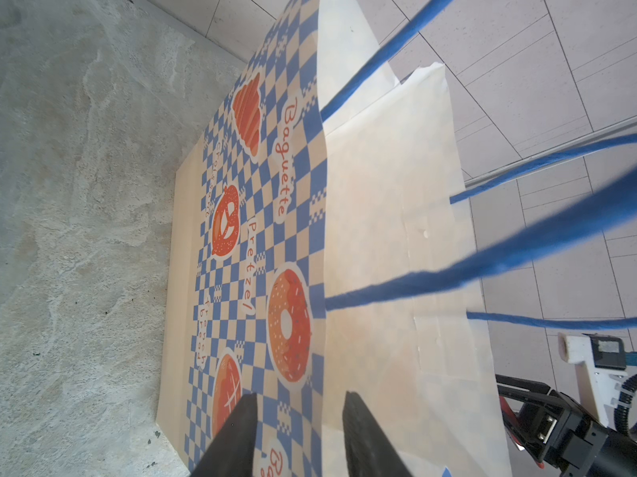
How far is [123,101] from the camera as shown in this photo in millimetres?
310

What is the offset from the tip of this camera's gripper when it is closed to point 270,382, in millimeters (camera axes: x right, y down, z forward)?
(-18, 13, 38)

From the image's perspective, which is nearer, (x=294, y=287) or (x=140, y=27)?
(x=294, y=287)

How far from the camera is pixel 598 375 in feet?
1.01

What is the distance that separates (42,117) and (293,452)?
36.5 centimetres

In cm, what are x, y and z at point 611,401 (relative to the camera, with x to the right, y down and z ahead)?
(31.8, 16.6, 30.2)

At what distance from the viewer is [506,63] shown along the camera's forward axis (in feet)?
1.71

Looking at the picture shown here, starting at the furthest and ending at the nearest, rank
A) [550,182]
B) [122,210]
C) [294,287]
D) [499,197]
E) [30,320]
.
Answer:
1. [499,197]
2. [550,182]
3. [122,210]
4. [30,320]
5. [294,287]

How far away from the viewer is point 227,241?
196 mm

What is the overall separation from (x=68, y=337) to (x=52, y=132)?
193mm

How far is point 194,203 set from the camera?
272 mm

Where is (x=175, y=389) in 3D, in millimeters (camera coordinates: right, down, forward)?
(-133, 131, 234)

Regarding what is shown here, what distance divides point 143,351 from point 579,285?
0.93 metres

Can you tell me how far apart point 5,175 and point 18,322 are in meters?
0.13

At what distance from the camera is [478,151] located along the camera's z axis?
0.74 metres

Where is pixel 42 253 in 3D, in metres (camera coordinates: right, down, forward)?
(-0.261, 0.012, 0.235)

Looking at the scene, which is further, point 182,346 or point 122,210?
point 122,210

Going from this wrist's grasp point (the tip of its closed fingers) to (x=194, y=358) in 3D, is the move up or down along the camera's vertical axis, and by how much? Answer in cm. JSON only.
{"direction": "down", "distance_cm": 4.0}

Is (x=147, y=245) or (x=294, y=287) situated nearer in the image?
(x=294, y=287)

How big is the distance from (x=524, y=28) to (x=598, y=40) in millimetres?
131

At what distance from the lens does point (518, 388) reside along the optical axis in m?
0.37

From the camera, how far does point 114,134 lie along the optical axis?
29.6cm

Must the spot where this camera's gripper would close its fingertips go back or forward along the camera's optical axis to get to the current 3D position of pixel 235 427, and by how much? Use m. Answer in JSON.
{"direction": "back", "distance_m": 0.021}

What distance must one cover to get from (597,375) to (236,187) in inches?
16.74

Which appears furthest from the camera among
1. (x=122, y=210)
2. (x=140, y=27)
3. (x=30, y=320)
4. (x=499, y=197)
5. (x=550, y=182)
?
(x=499, y=197)

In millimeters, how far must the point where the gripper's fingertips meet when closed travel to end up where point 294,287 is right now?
49

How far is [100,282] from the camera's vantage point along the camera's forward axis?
0.26 metres
